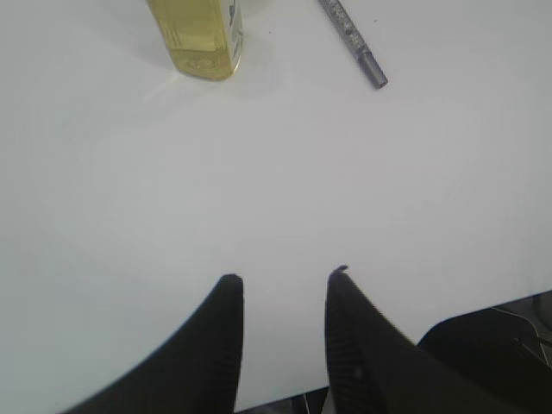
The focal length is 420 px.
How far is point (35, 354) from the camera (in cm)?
33.3
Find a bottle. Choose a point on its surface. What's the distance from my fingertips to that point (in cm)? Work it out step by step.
Where the fingertips would meet: at (284, 304), depth: about 12.0 cm
Bottle: at (200, 39), depth: about 33.2 cm
Forward = object depth - fingertip depth = 33.2 - 12.0 = 21.2 cm
Right of the fingertips: about -6.1 cm
Down from the fingertips: about -15.1 cm
Straight-line distance = sqrt(forward^2 + right^2 + down^2) = sqrt(21.2^2 + (-6.1)^2 + (-15.1)^2) = 26.7 cm
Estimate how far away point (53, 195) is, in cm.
36.2
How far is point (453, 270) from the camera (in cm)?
35.6
